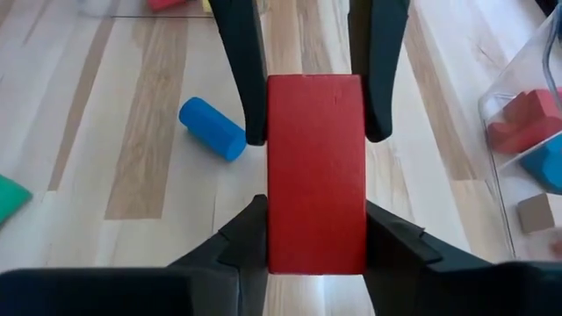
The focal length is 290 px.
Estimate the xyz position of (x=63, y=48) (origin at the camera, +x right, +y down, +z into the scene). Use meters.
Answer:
(-0.245, -0.123, 0.314)

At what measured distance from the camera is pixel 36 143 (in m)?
0.260

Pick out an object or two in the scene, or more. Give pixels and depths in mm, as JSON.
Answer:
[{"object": "blue cylinder", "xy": [212, 127], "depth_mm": 252}]

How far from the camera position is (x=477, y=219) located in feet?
0.843

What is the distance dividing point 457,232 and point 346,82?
22.8 cm

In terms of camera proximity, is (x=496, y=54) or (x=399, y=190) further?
(x=496, y=54)

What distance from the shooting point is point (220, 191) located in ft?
0.826

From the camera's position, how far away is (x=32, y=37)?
31.8 cm

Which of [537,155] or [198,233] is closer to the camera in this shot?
[198,233]

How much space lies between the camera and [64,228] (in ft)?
0.748

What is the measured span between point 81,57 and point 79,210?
0.586ft

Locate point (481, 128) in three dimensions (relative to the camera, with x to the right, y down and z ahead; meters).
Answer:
(0.211, -0.034, 0.304)

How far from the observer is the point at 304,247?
0.086 metres

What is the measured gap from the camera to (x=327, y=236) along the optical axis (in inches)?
3.38

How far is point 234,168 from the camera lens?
0.865ft

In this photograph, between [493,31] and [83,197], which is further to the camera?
[493,31]

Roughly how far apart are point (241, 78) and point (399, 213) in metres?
0.215

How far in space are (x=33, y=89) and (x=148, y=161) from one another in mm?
150
